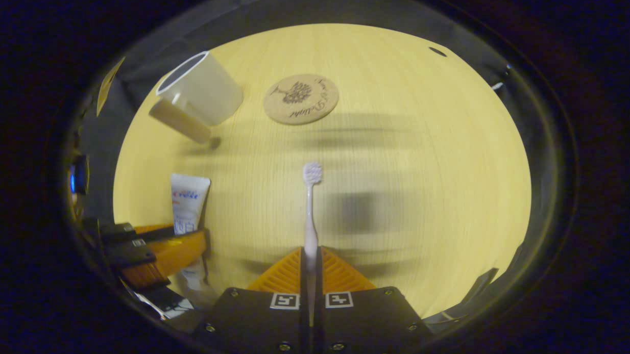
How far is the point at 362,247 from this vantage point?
13.3cm

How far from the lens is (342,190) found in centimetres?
14.7

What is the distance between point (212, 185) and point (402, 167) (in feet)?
0.67

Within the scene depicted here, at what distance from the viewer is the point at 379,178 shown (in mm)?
145

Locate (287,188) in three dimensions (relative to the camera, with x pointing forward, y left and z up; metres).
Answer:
(0.152, 0.026, -0.013)

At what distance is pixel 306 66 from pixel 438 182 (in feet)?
0.80

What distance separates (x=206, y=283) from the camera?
0.14 metres

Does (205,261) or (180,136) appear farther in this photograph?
(180,136)

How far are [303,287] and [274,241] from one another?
0.234ft

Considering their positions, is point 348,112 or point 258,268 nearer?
point 258,268

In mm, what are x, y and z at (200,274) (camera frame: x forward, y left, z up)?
(117, 126, -121)

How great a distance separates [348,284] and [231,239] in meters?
0.13

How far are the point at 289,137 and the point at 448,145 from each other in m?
0.18

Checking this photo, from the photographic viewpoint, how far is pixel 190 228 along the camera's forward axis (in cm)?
12.4

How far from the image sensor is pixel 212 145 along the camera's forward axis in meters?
0.18

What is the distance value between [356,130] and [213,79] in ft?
0.56

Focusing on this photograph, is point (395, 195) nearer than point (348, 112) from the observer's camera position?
Yes

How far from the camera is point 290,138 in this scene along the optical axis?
0.540 feet

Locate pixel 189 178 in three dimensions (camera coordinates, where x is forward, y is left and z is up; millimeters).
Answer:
(141, 136, -1)

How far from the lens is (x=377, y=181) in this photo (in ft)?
0.47

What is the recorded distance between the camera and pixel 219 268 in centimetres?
14.0
